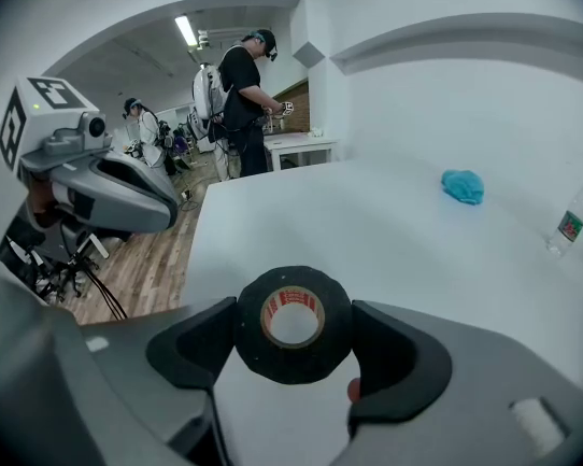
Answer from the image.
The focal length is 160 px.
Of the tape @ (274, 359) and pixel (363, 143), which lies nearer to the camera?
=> the tape @ (274, 359)
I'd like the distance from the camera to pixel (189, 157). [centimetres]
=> around 446.9 centimetres
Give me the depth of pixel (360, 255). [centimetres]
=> around 24.3 centimetres
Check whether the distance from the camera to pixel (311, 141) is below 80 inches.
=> yep
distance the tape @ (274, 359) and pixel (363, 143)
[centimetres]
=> around 145.2 centimetres
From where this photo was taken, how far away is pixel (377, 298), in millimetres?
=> around 184 millimetres
